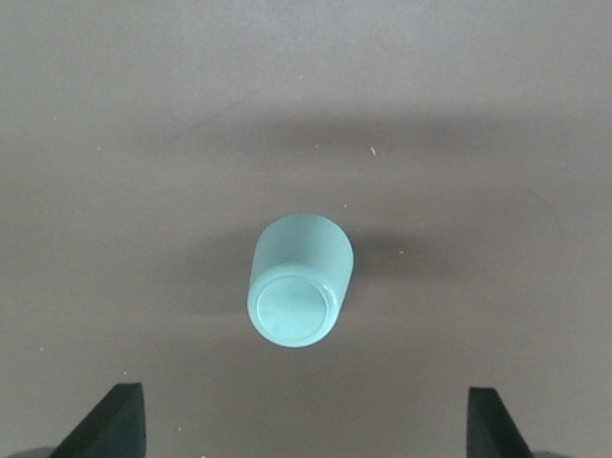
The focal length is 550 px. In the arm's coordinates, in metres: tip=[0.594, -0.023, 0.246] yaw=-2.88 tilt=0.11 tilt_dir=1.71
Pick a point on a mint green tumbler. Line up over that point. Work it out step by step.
Mint green tumbler: pixel (303, 254)
Where the gripper would land: (334, 205)
Gap right in the image ~ -0.019 m
Gap up in the image ~ -0.018 m
Image right, in the arm's axes = (cos(yaw), sin(yaw)) = (cos(-2.88), sin(-2.88)) = (-0.966, -0.259)
Image up, in the arm's axes = (-sin(yaw), cos(yaw)) = (0.259, -0.966)
Move = gap right * image right + gap up * image up = -0.019 * (-0.966, -0.259) + (-0.018) * (0.259, -0.966) = (0.014, 0.022) m
Goal = tip + move = (0.594, -0.023) + (0.014, 0.022) = (0.608, -0.001) m
Distance to move = sqrt(0.014**2 + 0.022**2) = 0.026 m
Lined up before moving (within 0.02 m)? 0.026 >= 0.02, so no
